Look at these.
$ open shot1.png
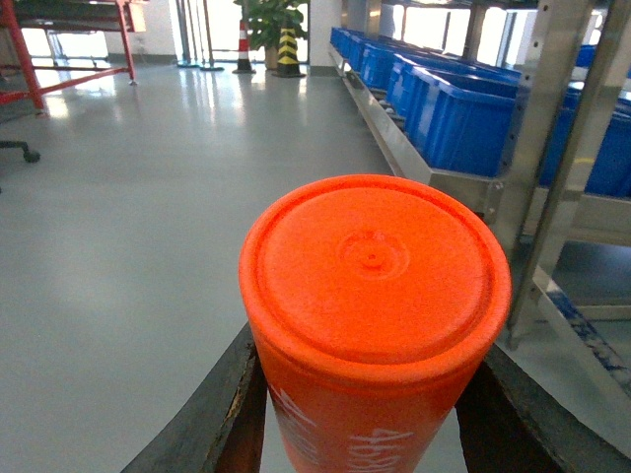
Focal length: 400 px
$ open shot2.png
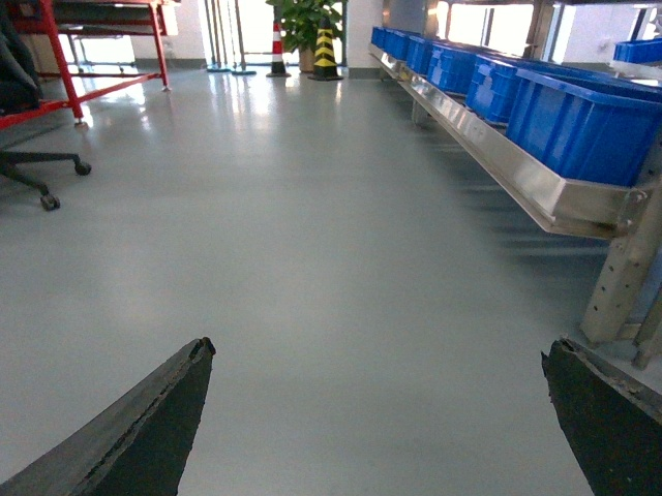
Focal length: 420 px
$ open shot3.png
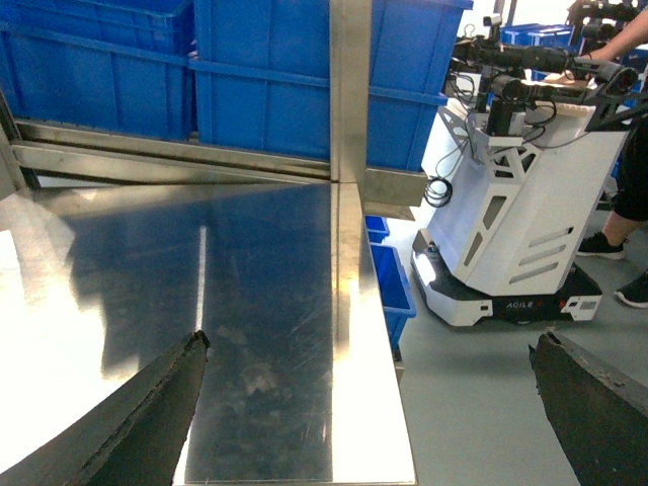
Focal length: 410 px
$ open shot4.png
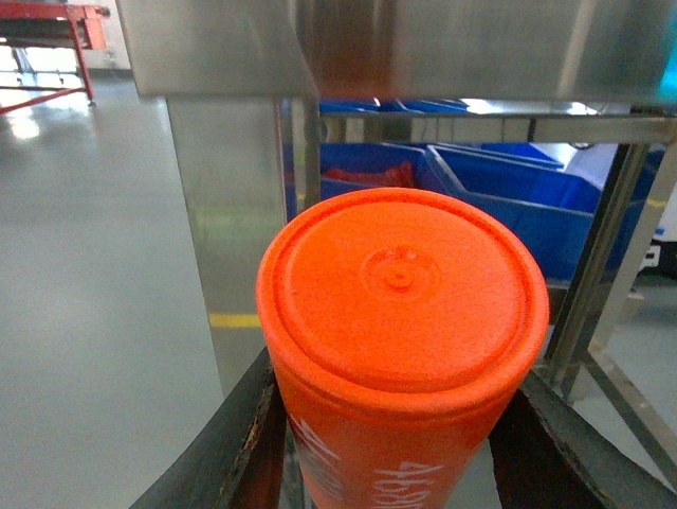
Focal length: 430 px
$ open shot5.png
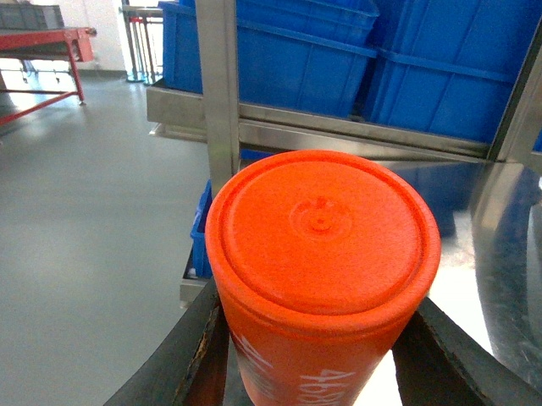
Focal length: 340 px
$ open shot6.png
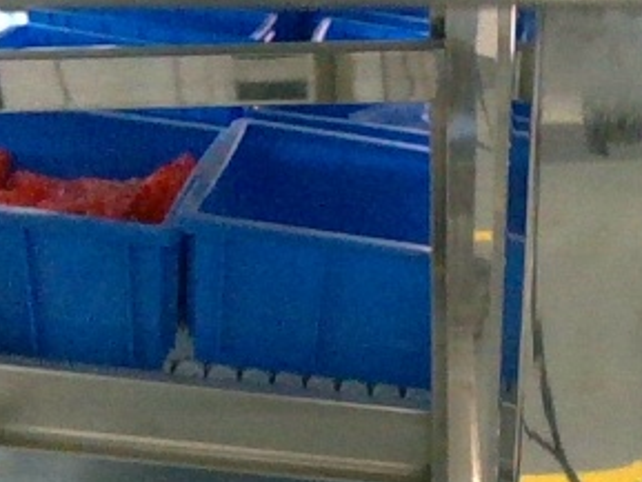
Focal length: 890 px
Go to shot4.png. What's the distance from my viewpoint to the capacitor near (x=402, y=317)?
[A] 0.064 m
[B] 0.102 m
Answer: A
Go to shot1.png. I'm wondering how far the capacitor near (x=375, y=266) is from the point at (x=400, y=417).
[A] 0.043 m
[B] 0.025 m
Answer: B
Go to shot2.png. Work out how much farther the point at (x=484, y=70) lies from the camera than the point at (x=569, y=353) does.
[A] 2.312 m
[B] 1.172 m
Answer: B
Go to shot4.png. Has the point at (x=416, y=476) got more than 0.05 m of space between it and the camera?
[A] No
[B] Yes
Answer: B
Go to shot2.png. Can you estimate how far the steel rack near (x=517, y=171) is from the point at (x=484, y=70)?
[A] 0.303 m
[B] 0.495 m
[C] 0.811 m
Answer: B
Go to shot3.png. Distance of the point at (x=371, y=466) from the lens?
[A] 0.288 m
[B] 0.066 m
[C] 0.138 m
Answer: A
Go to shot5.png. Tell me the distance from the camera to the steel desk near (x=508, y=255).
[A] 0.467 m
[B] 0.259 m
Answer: A
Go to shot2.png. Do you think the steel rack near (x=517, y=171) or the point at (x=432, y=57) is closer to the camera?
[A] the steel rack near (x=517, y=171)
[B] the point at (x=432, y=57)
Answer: A
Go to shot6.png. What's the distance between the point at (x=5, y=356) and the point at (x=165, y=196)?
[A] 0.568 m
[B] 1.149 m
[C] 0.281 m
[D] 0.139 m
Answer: C
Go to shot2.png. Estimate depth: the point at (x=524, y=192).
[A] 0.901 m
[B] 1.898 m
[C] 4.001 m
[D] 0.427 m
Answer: A
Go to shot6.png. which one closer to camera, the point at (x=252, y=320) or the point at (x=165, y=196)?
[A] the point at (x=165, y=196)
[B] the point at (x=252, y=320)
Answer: B
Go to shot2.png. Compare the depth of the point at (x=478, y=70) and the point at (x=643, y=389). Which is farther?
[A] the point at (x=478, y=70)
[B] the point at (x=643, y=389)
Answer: A
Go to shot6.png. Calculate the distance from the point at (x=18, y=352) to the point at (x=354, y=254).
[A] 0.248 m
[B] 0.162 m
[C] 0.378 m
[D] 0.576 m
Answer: C
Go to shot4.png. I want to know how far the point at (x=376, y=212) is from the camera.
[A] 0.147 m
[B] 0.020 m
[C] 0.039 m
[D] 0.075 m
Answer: D
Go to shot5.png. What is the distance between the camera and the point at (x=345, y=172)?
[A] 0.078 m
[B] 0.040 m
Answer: A
